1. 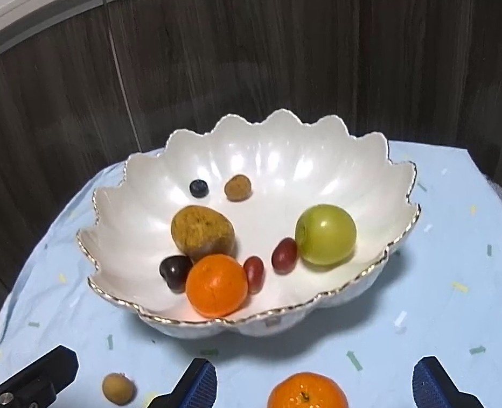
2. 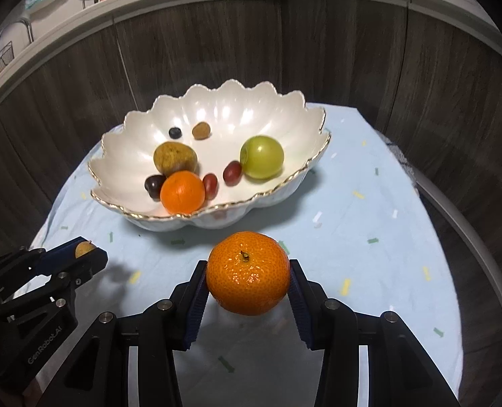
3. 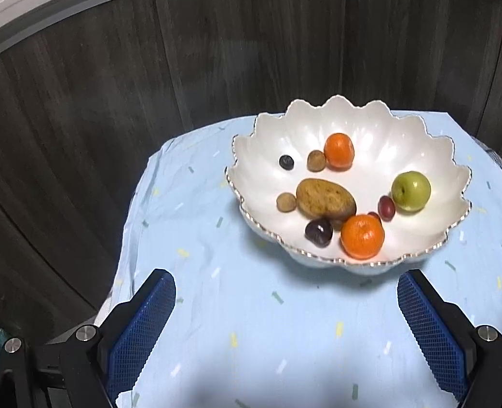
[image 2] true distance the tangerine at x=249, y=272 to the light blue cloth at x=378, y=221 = 16.7 centimeters.
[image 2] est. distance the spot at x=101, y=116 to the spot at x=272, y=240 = 53.9 centimeters.
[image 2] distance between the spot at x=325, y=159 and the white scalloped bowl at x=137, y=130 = 27.6 centimeters.
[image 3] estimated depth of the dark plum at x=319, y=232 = 29.4 centimeters.
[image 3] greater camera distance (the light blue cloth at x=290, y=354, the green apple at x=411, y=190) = The green apple.
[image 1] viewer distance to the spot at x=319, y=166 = 34.6 centimeters.
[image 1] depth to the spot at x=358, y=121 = 68.5 centimeters.
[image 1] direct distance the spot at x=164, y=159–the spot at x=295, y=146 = 14.5 centimeters.
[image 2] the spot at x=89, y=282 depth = 15.9 centimeters.
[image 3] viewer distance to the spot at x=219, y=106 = 56.6 centimeters.
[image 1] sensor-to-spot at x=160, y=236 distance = 31.9 centimeters.
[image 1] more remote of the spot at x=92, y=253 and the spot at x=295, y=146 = The spot at x=295, y=146.
